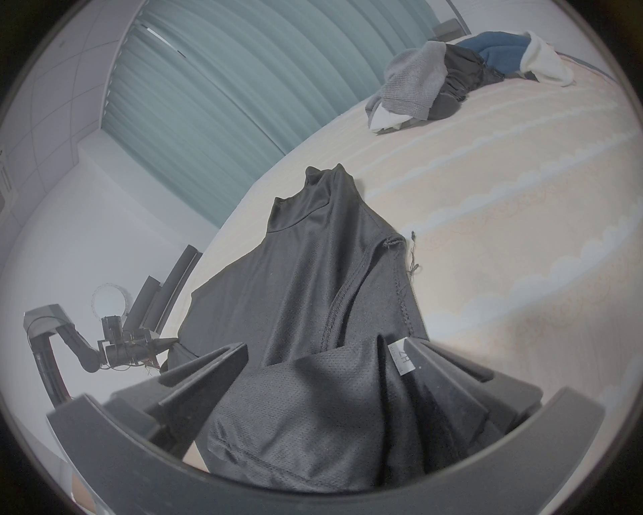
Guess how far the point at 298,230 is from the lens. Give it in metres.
The point at 298,230 has a depth from the camera of 0.242 metres.
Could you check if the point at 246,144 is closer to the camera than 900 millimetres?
no
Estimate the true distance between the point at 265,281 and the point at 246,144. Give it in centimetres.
Straight-line distance, the point at 265,281 to the point at 246,144: 169.2 centimetres.
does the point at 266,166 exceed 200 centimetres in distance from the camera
no
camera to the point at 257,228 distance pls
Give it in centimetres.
Measured from the camera, the point at 257,228 is 41.3 centimetres away.
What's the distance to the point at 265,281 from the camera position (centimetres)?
In camera coordinates, the point at 265,281 has a depth of 22.9 centimetres.
